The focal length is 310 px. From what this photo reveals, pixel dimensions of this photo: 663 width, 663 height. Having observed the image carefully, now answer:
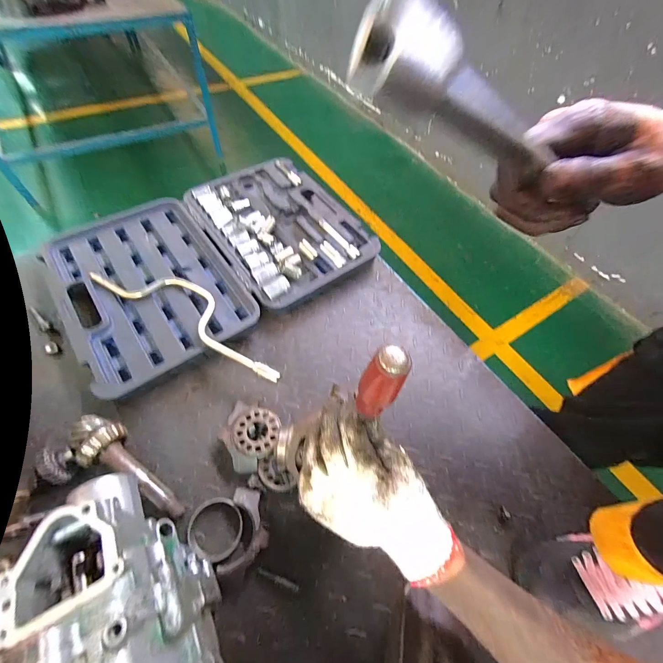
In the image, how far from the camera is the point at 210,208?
0.67 metres

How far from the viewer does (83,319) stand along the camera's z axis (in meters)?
0.52

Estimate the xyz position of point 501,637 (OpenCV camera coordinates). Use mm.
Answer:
(136, 244, 250)

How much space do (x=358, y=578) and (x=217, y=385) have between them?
0.34 m

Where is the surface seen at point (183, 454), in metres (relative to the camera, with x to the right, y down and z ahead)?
(-0.218, 0.182, 0.464)

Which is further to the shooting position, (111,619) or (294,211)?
(294,211)

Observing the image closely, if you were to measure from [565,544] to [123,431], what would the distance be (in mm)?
605

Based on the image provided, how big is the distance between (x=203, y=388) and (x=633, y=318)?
1.86 metres

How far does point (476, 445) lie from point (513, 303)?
4.450 ft

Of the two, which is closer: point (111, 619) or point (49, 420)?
point (111, 619)

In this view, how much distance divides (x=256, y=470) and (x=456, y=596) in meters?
0.28

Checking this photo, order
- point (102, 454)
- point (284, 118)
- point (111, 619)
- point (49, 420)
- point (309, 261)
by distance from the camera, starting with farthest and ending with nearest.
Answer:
1. point (284, 118)
2. point (309, 261)
3. point (49, 420)
4. point (102, 454)
5. point (111, 619)

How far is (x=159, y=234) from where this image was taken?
2.132 feet

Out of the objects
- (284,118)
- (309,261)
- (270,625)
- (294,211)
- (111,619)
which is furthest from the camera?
(284,118)

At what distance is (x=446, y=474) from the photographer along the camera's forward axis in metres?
0.47

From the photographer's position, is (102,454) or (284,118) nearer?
(102,454)

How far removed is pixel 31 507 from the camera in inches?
15.76

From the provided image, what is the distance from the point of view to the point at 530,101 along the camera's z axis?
4.832ft

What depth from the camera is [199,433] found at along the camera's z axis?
479 millimetres

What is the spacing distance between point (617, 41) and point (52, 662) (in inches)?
82.64

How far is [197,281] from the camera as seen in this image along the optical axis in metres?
0.60

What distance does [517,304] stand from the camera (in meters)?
1.60

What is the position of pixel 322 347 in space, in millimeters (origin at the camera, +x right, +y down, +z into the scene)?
(-16, 28, 561)
